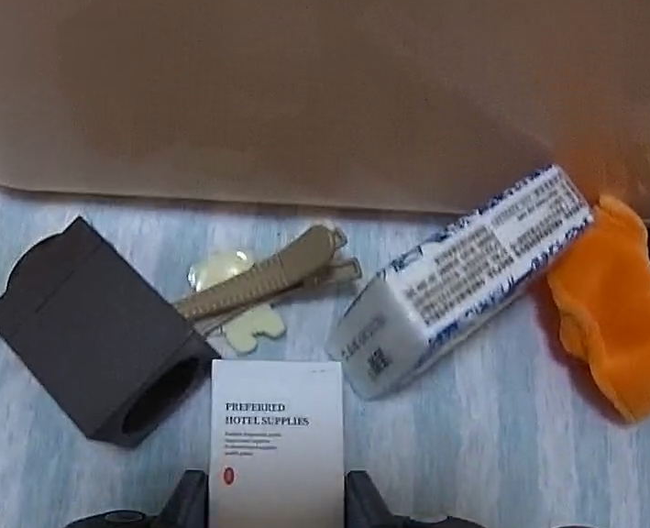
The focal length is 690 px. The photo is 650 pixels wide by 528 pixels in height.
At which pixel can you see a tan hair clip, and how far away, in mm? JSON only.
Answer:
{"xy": [267, 283], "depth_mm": 172}

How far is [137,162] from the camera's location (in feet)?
0.537

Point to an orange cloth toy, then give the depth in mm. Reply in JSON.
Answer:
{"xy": [616, 321], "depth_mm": 177}

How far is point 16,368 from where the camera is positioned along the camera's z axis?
6.14 inches

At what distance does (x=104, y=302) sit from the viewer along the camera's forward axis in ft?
0.449

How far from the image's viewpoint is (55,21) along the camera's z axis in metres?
0.117

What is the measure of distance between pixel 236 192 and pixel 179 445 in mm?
66

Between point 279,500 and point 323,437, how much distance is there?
0.016 meters

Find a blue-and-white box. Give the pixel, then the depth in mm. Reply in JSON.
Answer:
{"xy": [460, 293], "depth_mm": 144}

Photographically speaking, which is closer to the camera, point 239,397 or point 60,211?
point 239,397

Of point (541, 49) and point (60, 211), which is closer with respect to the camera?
point (541, 49)

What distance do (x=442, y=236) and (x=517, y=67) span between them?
0.041 meters

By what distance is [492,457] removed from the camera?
0.175 meters

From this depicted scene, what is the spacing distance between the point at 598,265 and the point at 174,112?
11.9 cm

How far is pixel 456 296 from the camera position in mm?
143

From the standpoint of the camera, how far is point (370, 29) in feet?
0.409

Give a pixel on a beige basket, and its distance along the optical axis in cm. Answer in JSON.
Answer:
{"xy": [351, 27], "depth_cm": 12.4}

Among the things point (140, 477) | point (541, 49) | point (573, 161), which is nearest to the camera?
point (541, 49)

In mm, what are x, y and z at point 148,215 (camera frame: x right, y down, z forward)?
(-48, -14, 182)

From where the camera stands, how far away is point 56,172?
166 mm

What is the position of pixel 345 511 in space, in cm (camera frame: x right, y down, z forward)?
(0.5, 5.1, 13.5)

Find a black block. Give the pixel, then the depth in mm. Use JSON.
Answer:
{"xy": [93, 328], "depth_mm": 135}
